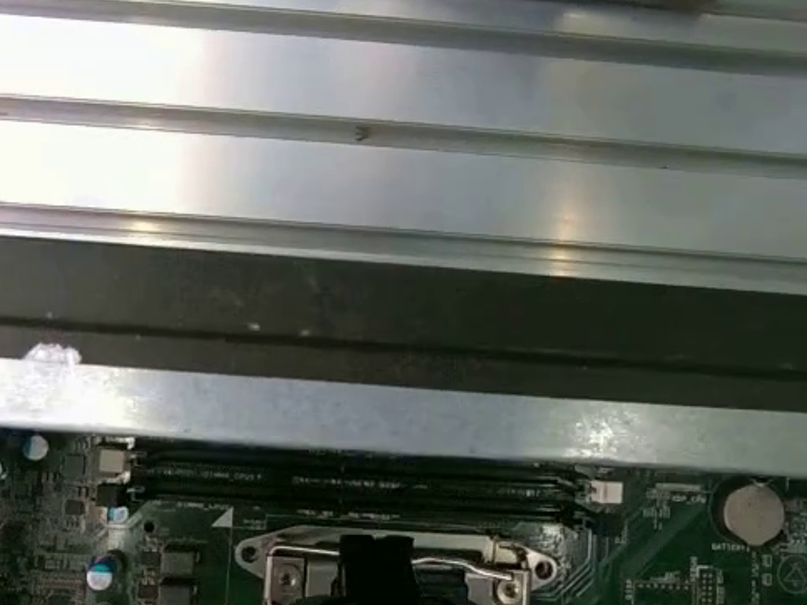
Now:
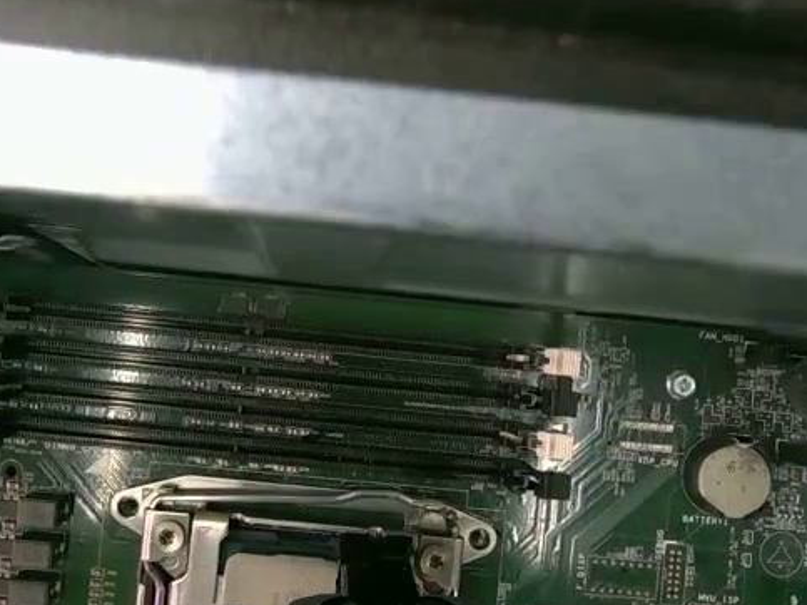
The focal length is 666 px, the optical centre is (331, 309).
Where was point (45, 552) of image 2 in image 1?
[184, 594]
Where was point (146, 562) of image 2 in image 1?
[268, 600]
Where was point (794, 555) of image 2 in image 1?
[806, 574]
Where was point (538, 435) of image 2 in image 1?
[593, 483]
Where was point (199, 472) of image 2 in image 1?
[308, 522]
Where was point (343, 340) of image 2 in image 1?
hidden
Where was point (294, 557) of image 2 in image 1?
hidden
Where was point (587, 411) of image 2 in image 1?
hidden
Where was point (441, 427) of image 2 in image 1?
[509, 477]
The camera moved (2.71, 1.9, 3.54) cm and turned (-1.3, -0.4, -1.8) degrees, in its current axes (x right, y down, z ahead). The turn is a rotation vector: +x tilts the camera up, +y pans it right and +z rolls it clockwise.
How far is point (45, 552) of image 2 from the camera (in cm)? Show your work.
Match in image 1: (184, 594)
Lens distortion: small
With the camera's turn undone = (184, 594) rotated by (1.3, 0.4, 1.8) degrees = (182, 571)
Disparity in x = 182 − 45 = 137 px
Pixels from centre = 182 − 331 = -149 px
Depth = (focal length × move right − pixels from centre × move ahead) ÷ disparity = (666 × 2.71 − (-149) × 3.54) ÷ 137 = (1804.86 − (-527.46)) ÷ 137 = 2332.32 ÷ 137 = 17.0 cm
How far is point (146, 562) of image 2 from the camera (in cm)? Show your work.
Match in image 1: (268, 600)
Lens distortion: small
With the camera's turn undone = (268, 600) rotated by (1.3, 0.4, 1.8) degrees = (264, 580)
Disparity in x = 264 − 146 = 118 px
Pixels from centre = 264 − 331 = -67 px
Depth = (focal length × move right − pixels from centre × move ahead) ÷ disparity = (666 × 2.71 − (-67) × 3.54) ÷ 118 = (1804.86 − (-237.18)) ÷ 118 = 2042.04 ÷ 118 = 17.3 cm
